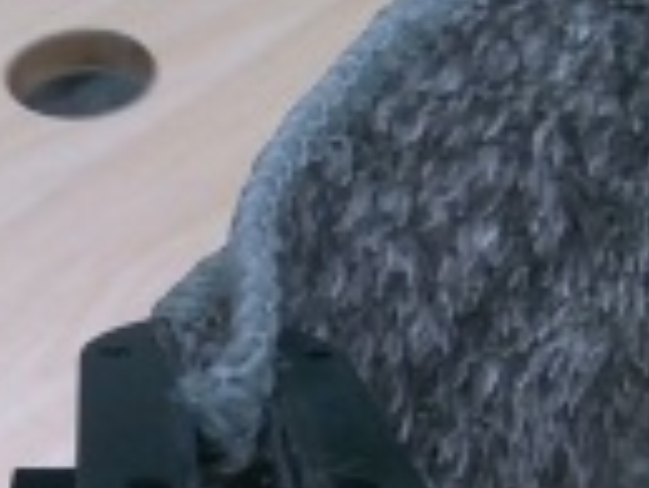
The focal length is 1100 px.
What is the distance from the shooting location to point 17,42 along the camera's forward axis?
1.221 feet

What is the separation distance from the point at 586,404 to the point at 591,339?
0.037ft

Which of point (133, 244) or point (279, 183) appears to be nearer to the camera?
point (279, 183)

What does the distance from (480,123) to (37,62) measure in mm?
275

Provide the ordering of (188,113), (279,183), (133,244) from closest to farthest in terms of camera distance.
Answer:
(279,183)
(133,244)
(188,113)

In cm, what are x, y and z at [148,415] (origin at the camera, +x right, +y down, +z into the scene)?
(-1.5, 1.4, 9.1)

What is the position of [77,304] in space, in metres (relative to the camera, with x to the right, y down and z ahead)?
(-0.067, 0.016, 0.289)

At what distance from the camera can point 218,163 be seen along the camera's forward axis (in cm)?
33.5

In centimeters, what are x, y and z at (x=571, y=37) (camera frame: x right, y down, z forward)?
(2.6, -2.3, 13.3)

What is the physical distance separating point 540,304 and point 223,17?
10.38 inches

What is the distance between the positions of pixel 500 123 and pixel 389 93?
2.0cm

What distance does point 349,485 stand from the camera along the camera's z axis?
81mm

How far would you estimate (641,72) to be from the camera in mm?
142

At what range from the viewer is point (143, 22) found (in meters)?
0.386

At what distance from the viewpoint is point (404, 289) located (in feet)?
0.415

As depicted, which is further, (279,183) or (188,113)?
(188,113)

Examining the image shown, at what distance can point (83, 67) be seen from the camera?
1.231 feet

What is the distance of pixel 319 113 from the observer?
0.357ft

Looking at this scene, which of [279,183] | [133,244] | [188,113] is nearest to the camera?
[279,183]

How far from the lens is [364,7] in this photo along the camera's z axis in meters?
0.401

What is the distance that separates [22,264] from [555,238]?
0.619ft

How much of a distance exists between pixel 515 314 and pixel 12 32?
0.278m
